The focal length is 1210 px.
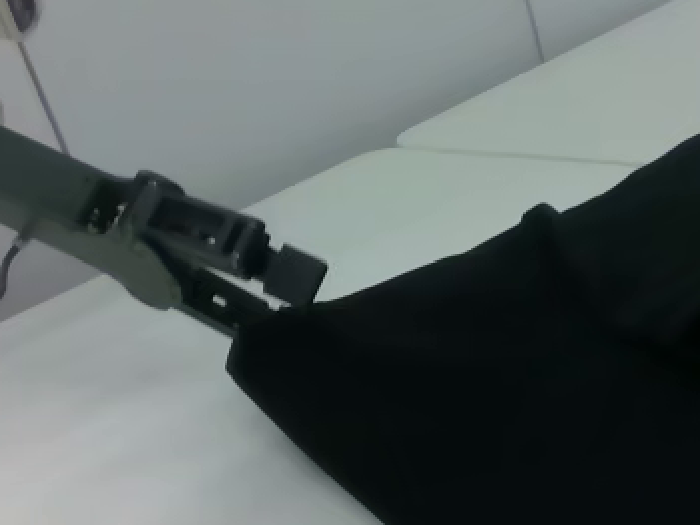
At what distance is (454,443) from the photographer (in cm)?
43.2

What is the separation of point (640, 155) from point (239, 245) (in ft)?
0.978

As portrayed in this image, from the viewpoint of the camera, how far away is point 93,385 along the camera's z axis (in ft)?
2.040

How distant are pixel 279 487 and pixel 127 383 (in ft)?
0.589

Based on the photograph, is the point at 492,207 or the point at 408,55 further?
the point at 408,55

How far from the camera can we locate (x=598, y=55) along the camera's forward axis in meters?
0.951

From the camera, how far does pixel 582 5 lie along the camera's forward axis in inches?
40.55

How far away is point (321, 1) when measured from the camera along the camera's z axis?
3.026 ft

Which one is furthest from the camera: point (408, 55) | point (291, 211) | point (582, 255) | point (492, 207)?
point (408, 55)

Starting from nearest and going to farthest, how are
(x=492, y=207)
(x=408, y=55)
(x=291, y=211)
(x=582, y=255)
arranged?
(x=582, y=255) → (x=492, y=207) → (x=291, y=211) → (x=408, y=55)

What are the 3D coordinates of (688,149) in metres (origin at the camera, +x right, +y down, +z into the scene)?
(0.182, -0.061, 0.646)

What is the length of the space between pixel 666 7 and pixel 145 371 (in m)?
0.632

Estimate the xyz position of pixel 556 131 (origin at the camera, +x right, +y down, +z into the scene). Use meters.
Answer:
(0.135, -0.086, 0.785)

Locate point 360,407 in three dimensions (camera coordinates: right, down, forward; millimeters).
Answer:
(4, 57, 479)

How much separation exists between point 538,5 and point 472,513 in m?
0.699

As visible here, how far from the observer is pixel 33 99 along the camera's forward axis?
839 millimetres

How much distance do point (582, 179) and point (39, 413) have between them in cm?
31.7

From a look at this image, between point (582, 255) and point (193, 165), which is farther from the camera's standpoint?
point (193, 165)

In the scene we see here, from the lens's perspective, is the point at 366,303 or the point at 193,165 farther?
the point at 193,165

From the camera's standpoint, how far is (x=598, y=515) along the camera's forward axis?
1.199ft

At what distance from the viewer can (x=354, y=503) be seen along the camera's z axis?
0.423m

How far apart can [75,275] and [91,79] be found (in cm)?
13.9

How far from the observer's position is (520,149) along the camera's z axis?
778 millimetres
